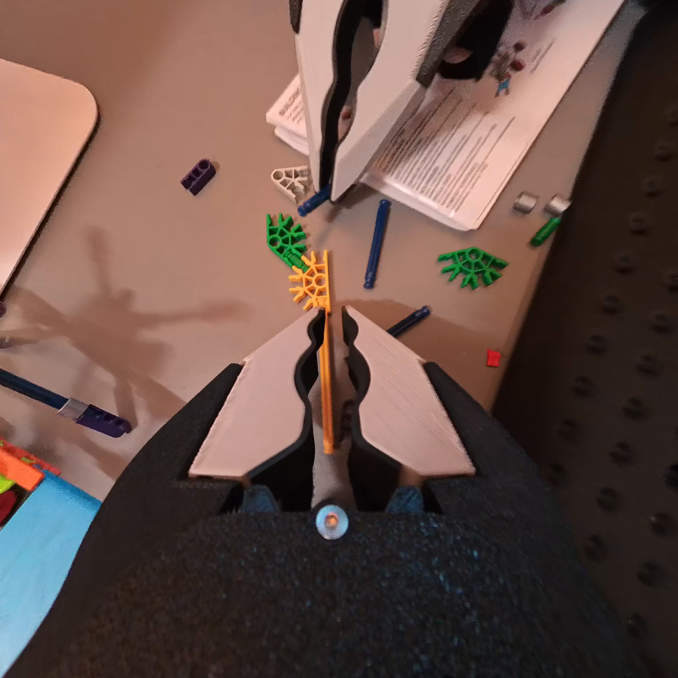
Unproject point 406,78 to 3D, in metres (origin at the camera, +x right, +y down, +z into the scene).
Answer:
(0.027, -0.106, 0.116)

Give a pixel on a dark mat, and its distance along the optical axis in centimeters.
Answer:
[623,330], 13.7 centimeters

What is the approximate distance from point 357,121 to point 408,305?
9.4 centimetres

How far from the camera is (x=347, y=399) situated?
0.16 m

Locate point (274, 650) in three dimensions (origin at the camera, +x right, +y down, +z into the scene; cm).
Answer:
(-0.9, 4.2, 3.8)

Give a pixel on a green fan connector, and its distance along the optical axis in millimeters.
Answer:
(284, 238), 172 millimeters

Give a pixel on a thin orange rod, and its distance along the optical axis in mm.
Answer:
[326, 385], 158 mm

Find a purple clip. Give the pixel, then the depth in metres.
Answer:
(198, 176), 0.188 metres

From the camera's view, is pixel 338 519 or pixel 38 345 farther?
pixel 38 345

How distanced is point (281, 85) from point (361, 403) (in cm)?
22.6

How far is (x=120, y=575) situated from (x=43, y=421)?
0.19m

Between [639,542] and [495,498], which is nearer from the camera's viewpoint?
[495,498]

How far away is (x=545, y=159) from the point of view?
172mm

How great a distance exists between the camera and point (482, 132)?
6.31 inches

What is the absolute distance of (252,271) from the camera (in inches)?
6.96

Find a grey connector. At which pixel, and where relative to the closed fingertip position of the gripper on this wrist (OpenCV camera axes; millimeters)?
(290, 179), offset (-31, -84, 26)

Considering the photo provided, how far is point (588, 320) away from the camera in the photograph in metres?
0.14

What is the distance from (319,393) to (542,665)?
132 mm

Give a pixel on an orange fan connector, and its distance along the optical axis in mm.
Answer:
(311, 282), 171 mm

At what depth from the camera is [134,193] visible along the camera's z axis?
0.626 ft

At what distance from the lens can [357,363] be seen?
0.340ft

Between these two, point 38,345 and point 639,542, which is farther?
point 38,345

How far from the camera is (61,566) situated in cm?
10.3
